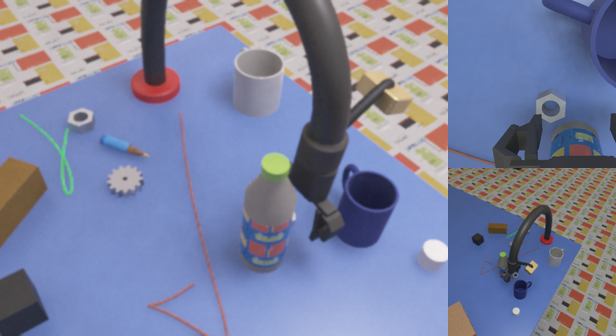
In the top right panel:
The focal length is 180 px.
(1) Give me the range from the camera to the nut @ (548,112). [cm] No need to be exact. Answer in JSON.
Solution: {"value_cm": 21}
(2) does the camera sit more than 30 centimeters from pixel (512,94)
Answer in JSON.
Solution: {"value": false}
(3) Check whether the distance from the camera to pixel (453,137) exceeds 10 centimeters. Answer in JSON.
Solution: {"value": true}
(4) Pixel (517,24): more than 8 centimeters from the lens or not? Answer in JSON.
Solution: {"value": true}
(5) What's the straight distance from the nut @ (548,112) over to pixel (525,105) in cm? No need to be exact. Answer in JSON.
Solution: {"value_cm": 3}
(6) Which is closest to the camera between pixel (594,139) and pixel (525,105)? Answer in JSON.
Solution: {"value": "pixel (594,139)"}
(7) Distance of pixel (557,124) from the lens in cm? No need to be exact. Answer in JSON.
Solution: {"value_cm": 23}
